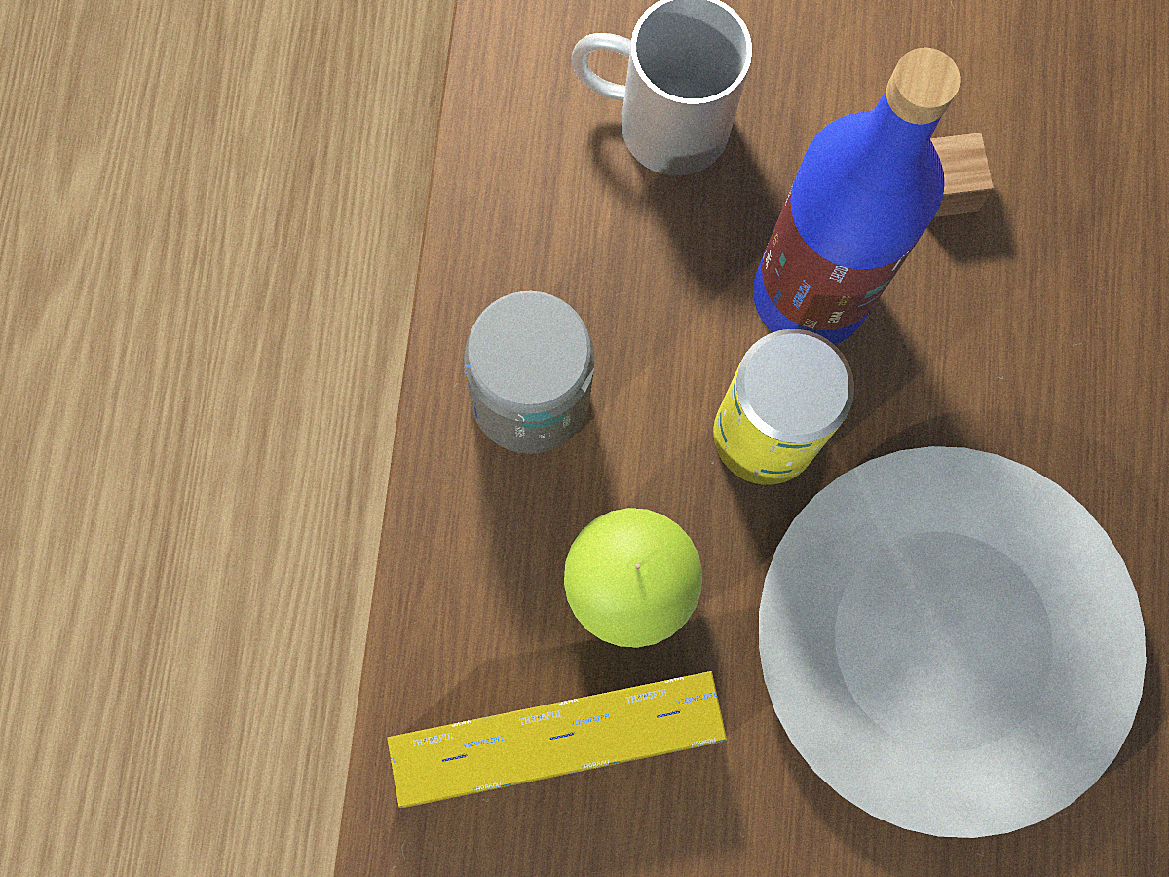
Input: What's the depth of the mug at x=680, y=66 in this frame?
Output: Approx. 1.001 m.
Input: What's the depth of the bottle at x=858, y=205 in this frame?
Output: Approx. 0.777 m.
Input: What's the depth of the box at x=555, y=740 in this frame?
Output: Approx. 0.870 m.
